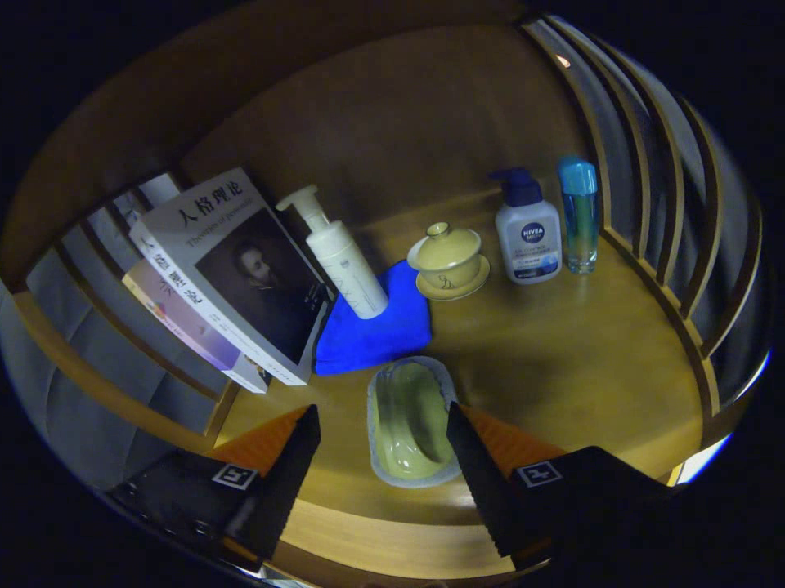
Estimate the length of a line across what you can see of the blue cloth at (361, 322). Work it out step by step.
Real size ≈ 12.5 cm
Edges: (320, 337), (426, 300)
Size in the image = √((426 - 320)² + (337 - 300)²) = 112 px
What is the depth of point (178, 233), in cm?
16.8
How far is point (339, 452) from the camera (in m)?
0.203
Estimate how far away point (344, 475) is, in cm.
18.2
